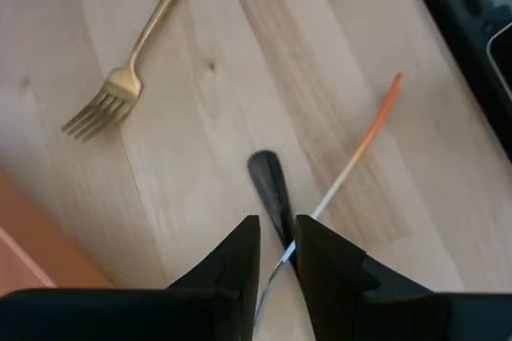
### Report the orange handle at (357, 151)'s offset above or below the gripper's aim line in the gripper's own frame.
Up: 1.1 centimetres.

### Would the hand remain short of the black handle at (267, 185) following a 3 centimetres forward move along its axis?
Yes.

### In the image from the wrist camera, what shift lines the gripper up on the dark frame rail?
Right: 10.9 centimetres and up: 5.2 centimetres.

### From where this photo was taken, how far away is the orange handle at (357, 151)?
16.3 centimetres.

### From the jaws, how far left or right is the orange handle at (357, 151)?
Right: 4.8 centimetres.

